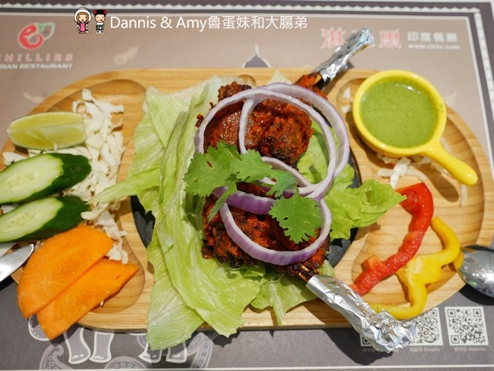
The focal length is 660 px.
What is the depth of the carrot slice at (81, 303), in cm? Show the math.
Endpoints: (45, 334), (133, 264)
Real size ≈ 6.9 cm
Apparent size = √((133 - 45)² + (334 - 264)²) = 112 px
Distance from the camera = focal length × real size / apparent size = 660 × 6.9 / 112 = 40.7 cm
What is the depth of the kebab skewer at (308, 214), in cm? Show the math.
Endpoints: (353, 34), (395, 351)
Real size ≈ 20.1 cm
Apparent size = √((395 - 353)² + (351 - 34)²) = 320 px
Distance from the camera = focal length × real size / apparent size = 660 × 20.1 / 320 = 41.5 cm
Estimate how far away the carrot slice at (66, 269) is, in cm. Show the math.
Endpoints: (18, 305), (103, 231)
Real size ≈ 6.8 cm
Apparent size = √((103 - 18)² + (305 - 231)²) = 113 px
Distance from the camera = focal length × real size / apparent size = 660 × 6.8 / 113 = 39.7 cm
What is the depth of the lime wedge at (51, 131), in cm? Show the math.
Endpoints: (8, 134), (85, 128)
Real size ≈ 5.1 cm
Apparent size = √((85 - 8)² + (134 - 128)²) = 77 px
Distance from the camera = focal length × real size / apparent size = 660 × 5.1 / 77 = 43.7 cm
